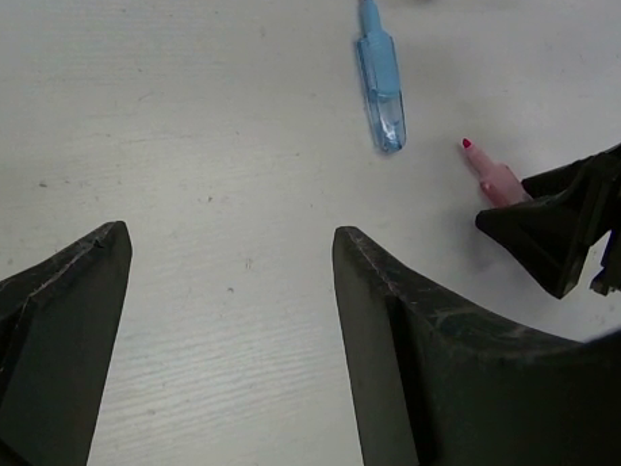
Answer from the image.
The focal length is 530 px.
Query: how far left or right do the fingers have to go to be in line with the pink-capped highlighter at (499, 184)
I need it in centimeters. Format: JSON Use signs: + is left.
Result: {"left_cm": -19.7}
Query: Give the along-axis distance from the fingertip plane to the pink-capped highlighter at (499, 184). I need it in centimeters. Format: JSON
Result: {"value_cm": 17.1}
